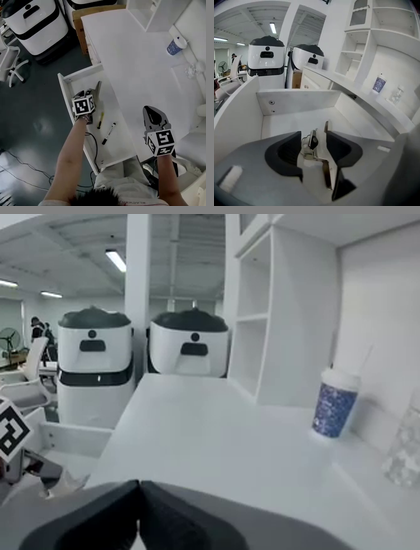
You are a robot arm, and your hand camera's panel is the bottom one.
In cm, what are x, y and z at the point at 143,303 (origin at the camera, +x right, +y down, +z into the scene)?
(-61.7, -79.0, 170.1)

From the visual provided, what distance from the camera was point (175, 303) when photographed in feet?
13.89

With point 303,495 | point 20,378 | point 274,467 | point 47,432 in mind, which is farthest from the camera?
point 20,378

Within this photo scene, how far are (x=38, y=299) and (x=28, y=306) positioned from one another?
0.38 m

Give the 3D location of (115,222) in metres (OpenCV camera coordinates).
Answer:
(-1.164, -2.360, 2.026)

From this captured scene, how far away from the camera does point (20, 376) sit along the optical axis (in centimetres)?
118.1

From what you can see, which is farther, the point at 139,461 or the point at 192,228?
the point at 192,228

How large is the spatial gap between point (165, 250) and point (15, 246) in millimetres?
2786

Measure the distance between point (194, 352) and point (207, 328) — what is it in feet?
0.55

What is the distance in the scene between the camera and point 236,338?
0.79 m

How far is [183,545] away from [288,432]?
0.41 metres

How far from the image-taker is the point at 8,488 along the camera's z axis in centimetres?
14.5

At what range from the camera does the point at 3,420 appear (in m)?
0.14

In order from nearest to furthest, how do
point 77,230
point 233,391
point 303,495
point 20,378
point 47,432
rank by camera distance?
point 303,495
point 47,432
point 233,391
point 20,378
point 77,230

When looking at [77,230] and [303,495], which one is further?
[77,230]

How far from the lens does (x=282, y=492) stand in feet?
0.81

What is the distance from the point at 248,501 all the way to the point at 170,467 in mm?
114

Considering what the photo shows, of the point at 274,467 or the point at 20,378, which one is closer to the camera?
the point at 274,467

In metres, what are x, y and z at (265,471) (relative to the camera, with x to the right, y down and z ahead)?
(0.091, 0.134, 0.287)

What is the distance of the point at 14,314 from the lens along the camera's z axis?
3.17m

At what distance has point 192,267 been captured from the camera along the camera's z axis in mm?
3986

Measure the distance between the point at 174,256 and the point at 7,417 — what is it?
4002mm

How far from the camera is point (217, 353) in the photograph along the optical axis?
4.067 feet
